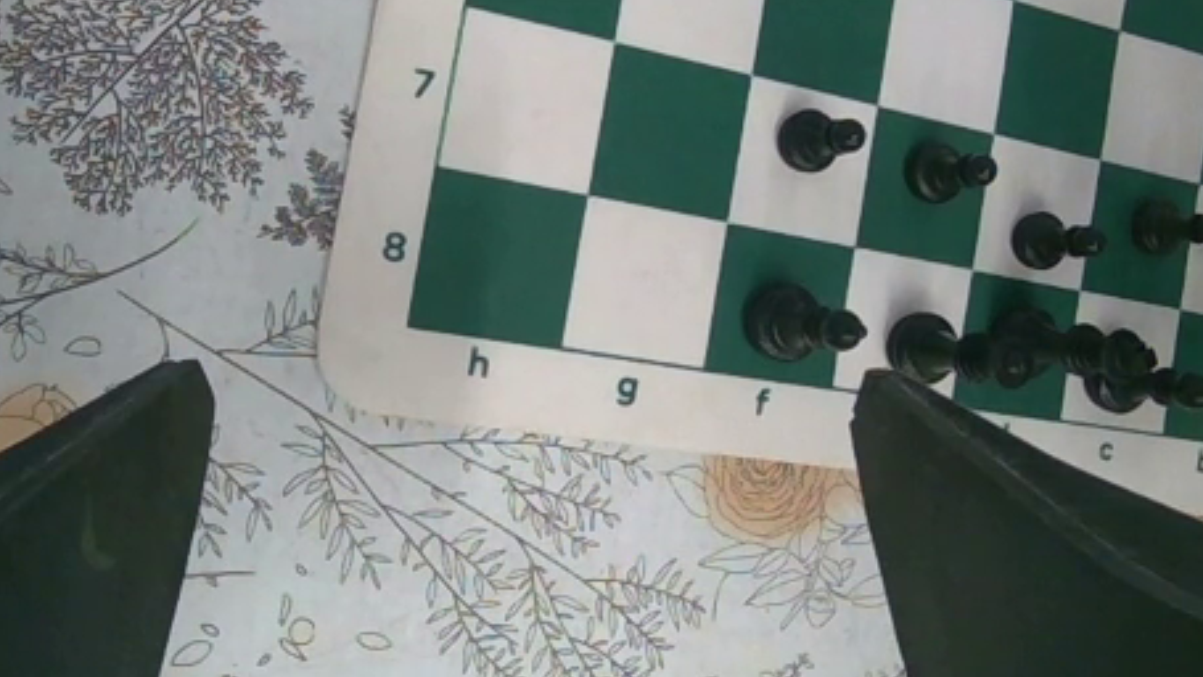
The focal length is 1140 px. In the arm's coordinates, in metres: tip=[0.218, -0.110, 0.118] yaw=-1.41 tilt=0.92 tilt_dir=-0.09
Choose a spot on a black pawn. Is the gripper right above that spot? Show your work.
Black pawn: at (815, 138)
Spot straight below the gripper: (386, 334)
Error right in the picture ~ 0.106 m
Error up in the picture ~ 0.047 m
Picture right, in the arm's axes = (cos(yaw), sin(yaw)) = (cos(-1.41), sin(-1.41)) = (0.160, -0.987)
Picture up, in the arm's axes = (-sin(yaw), cos(yaw)) = (0.987, 0.160)
Move = error right * picture right + error up * picture up = 0.106 * (0.160, -0.987) + 0.047 * (0.987, 0.160) = (0.063, -0.097) m
Goal = tip + move = (0.218, -0.110) + (0.063, -0.097) = (0.281, -0.207) m
Distance to move = sqrt(0.063**2 + (-0.097)**2) = 0.116 m
Lined up (within 0.02 m)? 0.116 >= 0.02, so no
